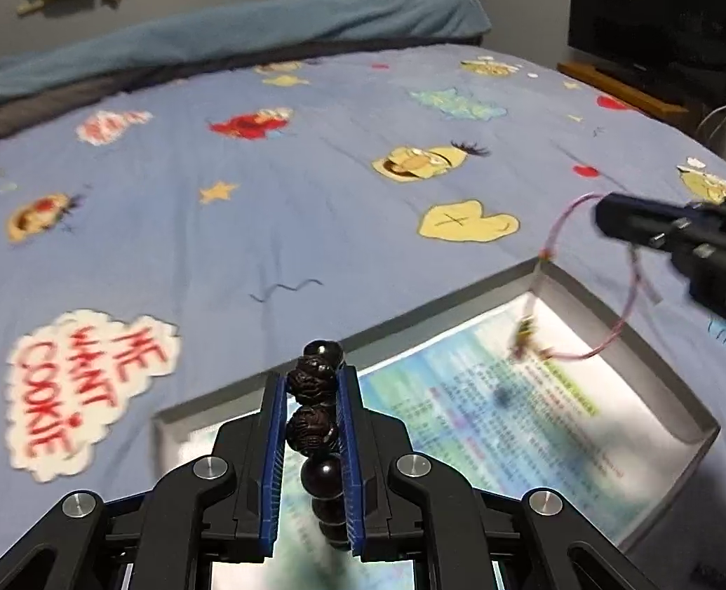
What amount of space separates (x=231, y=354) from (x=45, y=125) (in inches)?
30.89

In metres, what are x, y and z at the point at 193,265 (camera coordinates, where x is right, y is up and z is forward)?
(-0.151, 0.026, 0.365)

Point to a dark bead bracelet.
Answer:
(314, 425)

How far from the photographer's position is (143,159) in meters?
0.534

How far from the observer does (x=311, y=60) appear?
2.987 ft

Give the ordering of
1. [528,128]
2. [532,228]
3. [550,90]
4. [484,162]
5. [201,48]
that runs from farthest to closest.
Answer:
[201,48]
[550,90]
[528,128]
[484,162]
[532,228]

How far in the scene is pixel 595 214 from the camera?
0.590 ft

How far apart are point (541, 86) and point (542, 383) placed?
0.731m

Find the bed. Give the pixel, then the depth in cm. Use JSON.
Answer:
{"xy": [244, 208], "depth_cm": 43.3}

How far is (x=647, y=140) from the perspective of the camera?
1.934ft

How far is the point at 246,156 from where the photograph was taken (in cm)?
52.6

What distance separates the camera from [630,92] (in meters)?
1.101

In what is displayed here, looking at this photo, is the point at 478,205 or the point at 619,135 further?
the point at 619,135

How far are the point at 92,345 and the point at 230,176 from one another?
277 mm

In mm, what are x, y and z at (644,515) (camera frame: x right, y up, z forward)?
(171, -130, 191)

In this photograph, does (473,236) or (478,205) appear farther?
(478,205)

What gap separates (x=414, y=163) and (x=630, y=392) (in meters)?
0.357

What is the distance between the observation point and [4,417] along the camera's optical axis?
227mm

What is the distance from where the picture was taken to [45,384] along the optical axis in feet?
0.837
